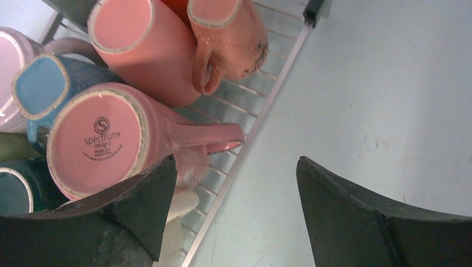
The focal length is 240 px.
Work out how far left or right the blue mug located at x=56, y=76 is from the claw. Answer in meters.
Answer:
0.141 m to the left to line up with the blue mug located at x=56, y=76.
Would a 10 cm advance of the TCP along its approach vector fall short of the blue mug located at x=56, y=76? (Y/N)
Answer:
N
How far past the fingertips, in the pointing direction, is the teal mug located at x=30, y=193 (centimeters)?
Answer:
The teal mug located at x=30, y=193 is 0.5 cm ahead.
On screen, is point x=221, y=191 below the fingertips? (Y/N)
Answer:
Y.
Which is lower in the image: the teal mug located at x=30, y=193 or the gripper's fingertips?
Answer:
The teal mug located at x=30, y=193 is lower in the image.
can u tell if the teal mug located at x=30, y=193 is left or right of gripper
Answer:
Left, no doubt.
